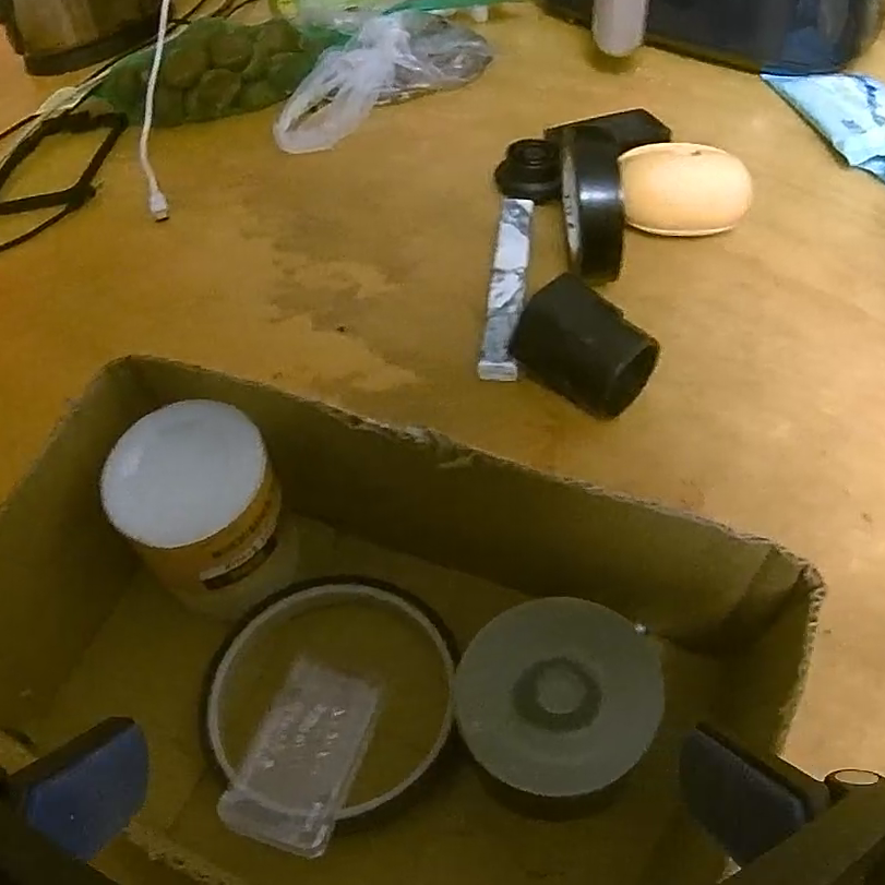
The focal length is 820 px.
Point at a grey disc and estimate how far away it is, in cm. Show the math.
Pixel: (558, 693)
Edges: (454, 697), (664, 697)
Apparent size = 664 - 454 = 210 px
Real size ≈ 5.7 cm
Distance from the camera = focal length · real size / apparent size = 820 · 5.7 / 210 = 22.3 cm
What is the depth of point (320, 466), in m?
0.269
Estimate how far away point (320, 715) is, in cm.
25.6
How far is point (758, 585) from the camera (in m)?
0.215
